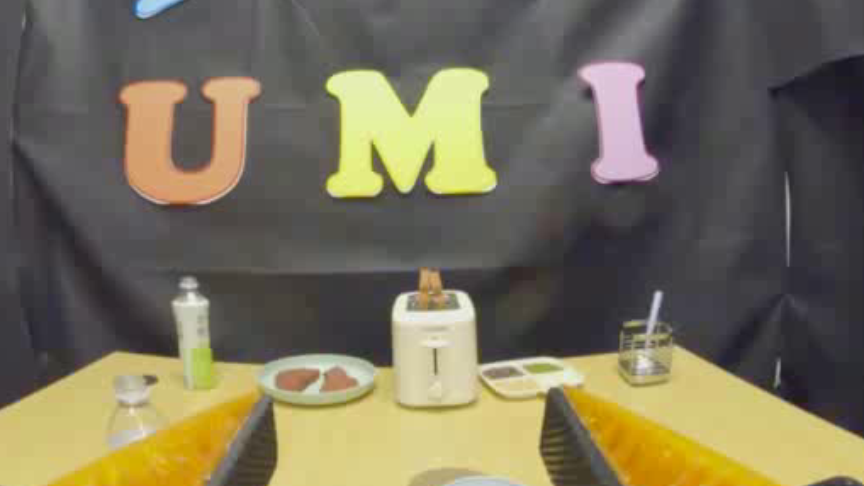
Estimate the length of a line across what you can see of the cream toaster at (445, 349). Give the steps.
Real size ≈ 12.1 cm
Opposite edges: (392, 349), (476, 349)
Apparent size = 476 - 392 = 84 px
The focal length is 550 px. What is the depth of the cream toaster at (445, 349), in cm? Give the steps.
Distance from the camera = focal length × real size / apparent size = 550 × 12.1 / 84 = 79.2 cm
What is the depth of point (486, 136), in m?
1.11
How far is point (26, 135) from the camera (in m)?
0.96
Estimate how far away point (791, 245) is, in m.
1.06
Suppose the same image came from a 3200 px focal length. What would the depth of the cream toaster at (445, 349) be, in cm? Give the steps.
Distance from the camera = focal length × real size / apparent size = 3200 × 12.1 / 84 = 461.0 cm
